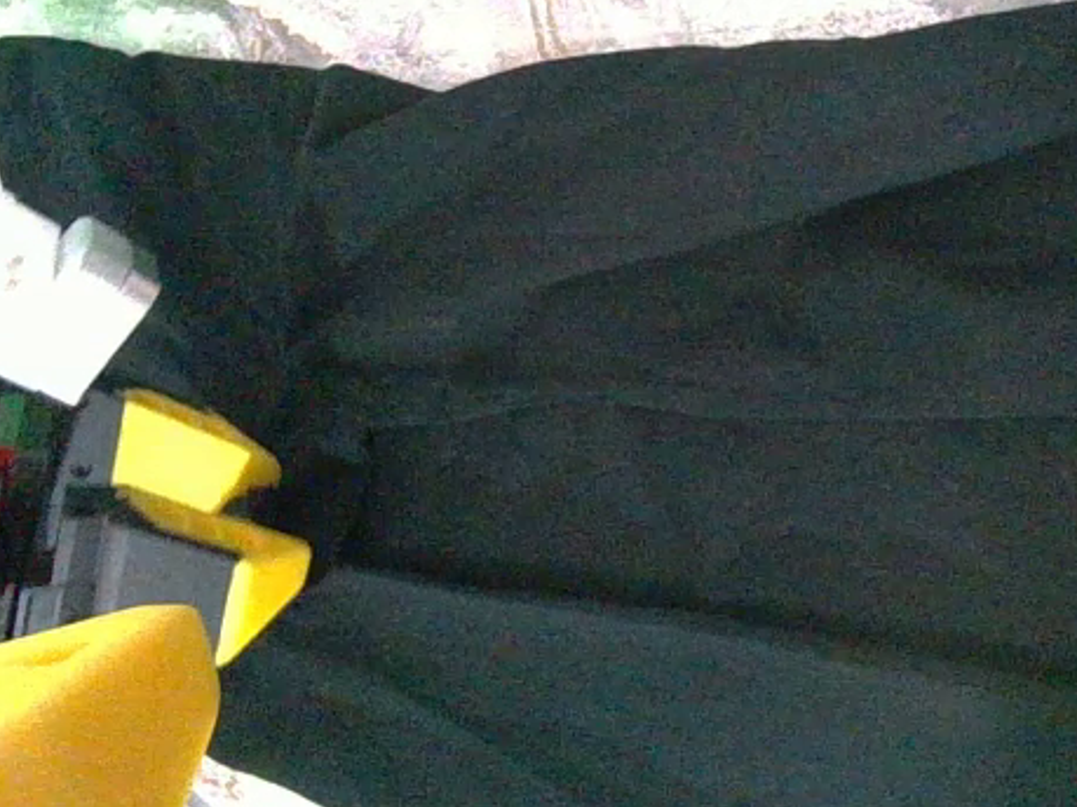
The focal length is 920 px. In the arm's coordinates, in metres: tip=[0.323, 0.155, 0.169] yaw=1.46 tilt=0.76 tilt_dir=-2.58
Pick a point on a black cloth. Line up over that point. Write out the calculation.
Black cloth: pixel (754, 411)
Where the gripper would land: (980, 505)
Gap right in the image ≈ -0.058 m
Gap up in the image ≈ 0.024 m
Image right, in the arm's axes = (cos(yaw), sin(yaw)) = (cos(1.46), sin(1.46)) = (0.111, 0.994)
Image up, in the arm's axes = (-sin(yaw), cos(yaw)) = (-0.994, 0.111)
Move = gap right * image right + gap up * image up = -0.058 * (0.111, 0.994) + 0.024 * (-0.994, 0.111) = (-0.030, -0.055) m
New position = tip + move = (0.323, 0.155) + (-0.030, -0.055) = (0.293, 0.100) m
Distance to move = sqrt((-0.030)^2 + (-0.055)^2) = 0.063 m
Lined up already (within 0.02 m)? 0.063 >= 0.02, so no
